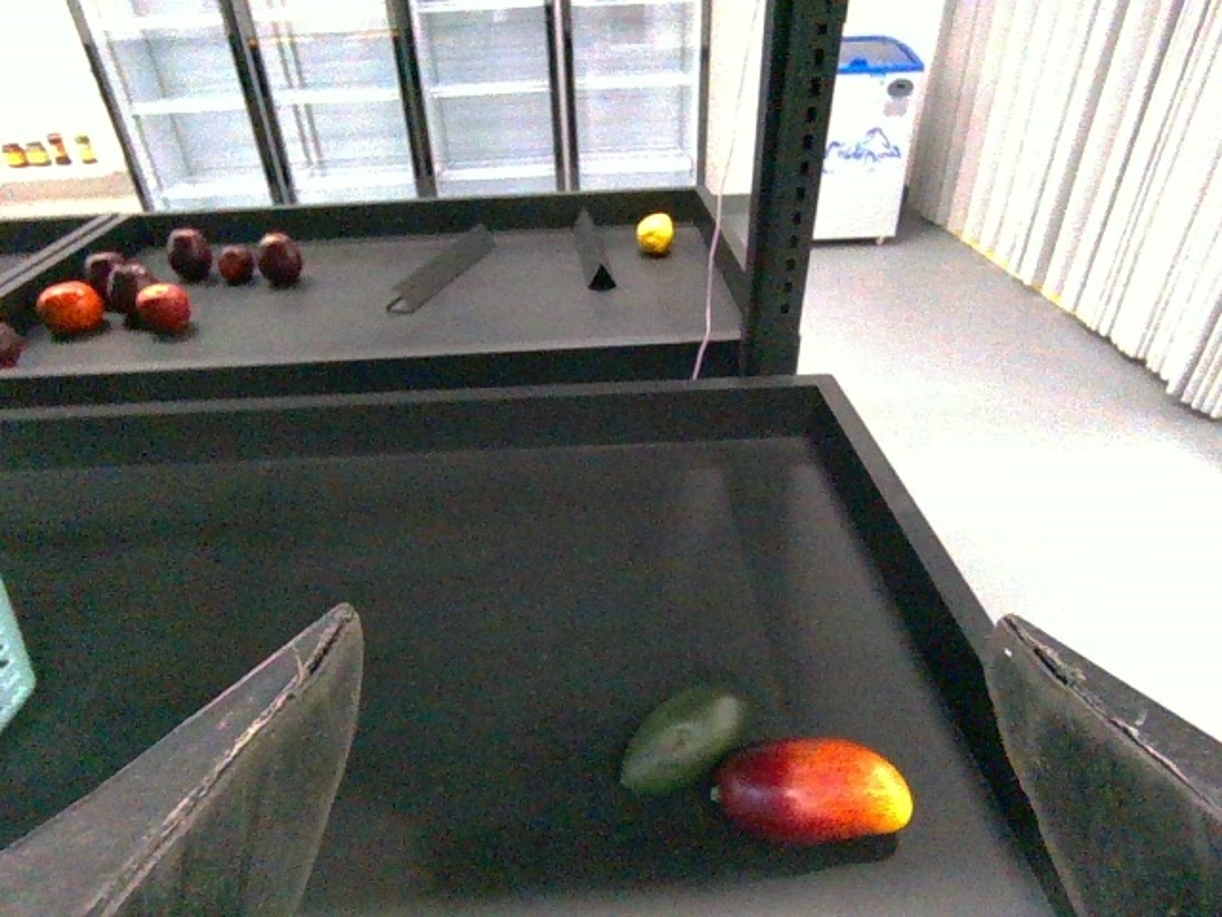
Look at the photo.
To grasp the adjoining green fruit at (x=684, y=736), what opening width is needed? 5.2 cm wide.
